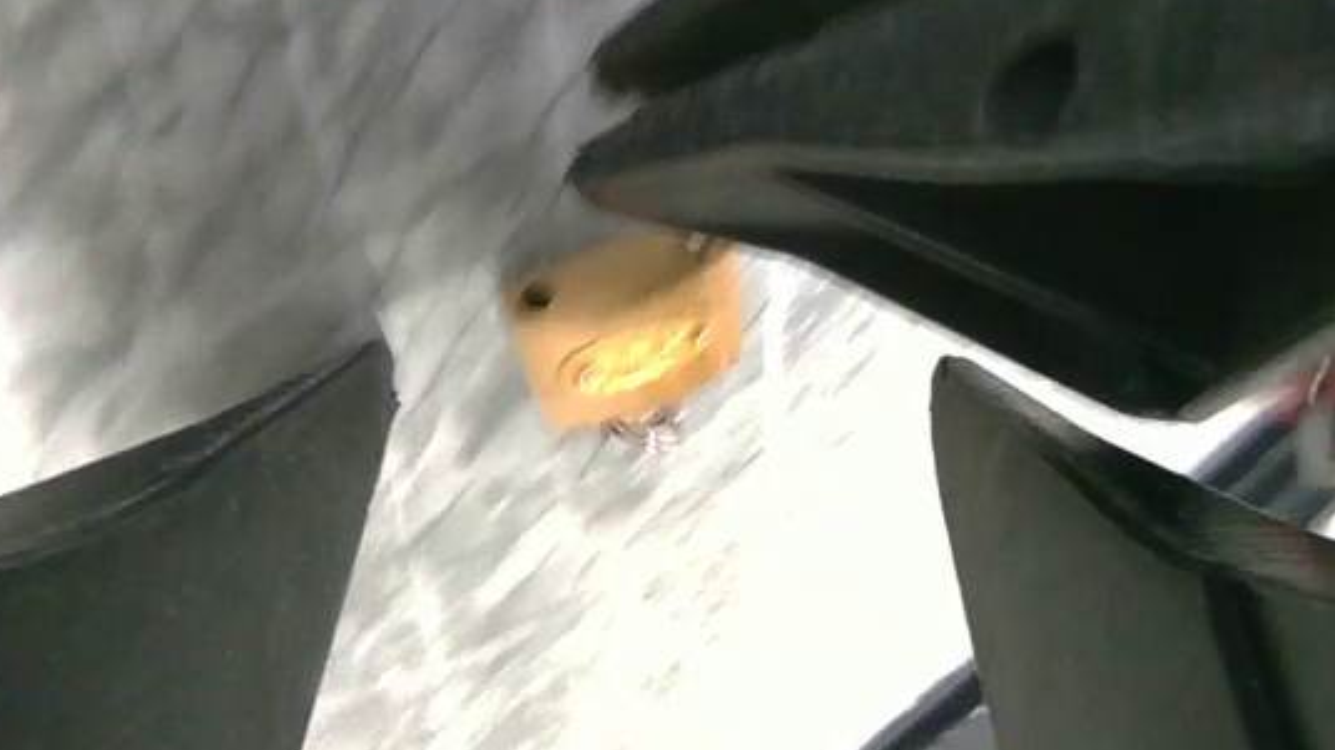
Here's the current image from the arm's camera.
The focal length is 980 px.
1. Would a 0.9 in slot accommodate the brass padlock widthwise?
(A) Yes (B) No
(B) No
